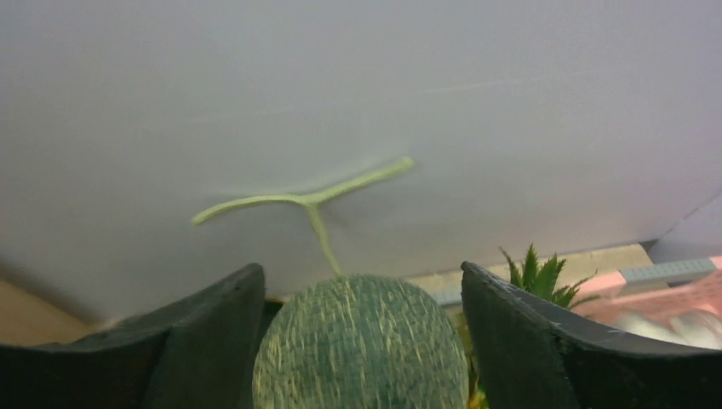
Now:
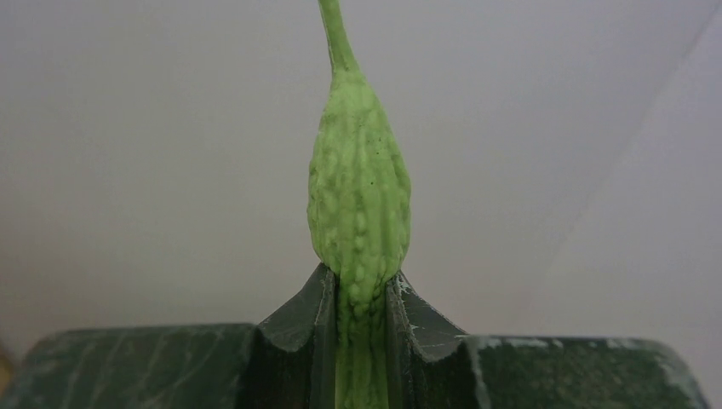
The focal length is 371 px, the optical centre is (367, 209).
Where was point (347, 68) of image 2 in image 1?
moved
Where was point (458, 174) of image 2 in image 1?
out of view
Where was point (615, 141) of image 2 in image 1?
out of view
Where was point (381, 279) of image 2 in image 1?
on the gripper
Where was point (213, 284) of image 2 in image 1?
[295, 65]
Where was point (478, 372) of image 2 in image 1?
on the gripper
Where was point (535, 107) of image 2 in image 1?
out of view
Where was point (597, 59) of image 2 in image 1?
out of view
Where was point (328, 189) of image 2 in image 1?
moved
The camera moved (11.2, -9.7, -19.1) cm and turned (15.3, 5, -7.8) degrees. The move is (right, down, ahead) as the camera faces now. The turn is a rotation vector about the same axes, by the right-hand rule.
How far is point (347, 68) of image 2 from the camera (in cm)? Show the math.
In image 1: it moved, so can't triangulate
Depth: about 10.6 cm
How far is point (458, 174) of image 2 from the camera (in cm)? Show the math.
In image 1: out of view, so can't triangulate
Depth: about 32.3 cm
